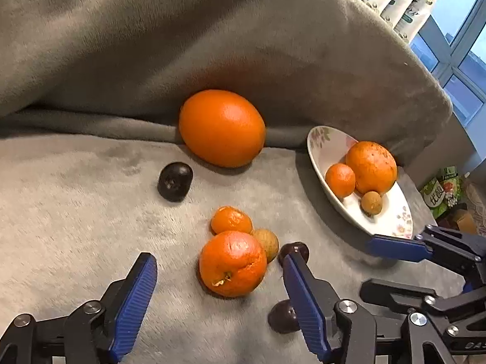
I'd like to know the width of the mandarin at column 233, row 263.
[A] 62 millimetres [B] 41 millimetres [C] 143 millimetres [D] 94 millimetres
Answer:
[B]
What's the camera depth reading for the mandarin at column 233, row 263?
[A] 137 millimetres [B] 238 millimetres [C] 414 millimetres [D] 78 millimetres
Answer:
[A]
What's the camera's distance to the blanket-covered backrest at column 143, row 20?
[A] 209 millimetres [B] 130 millimetres
Answer:
[B]
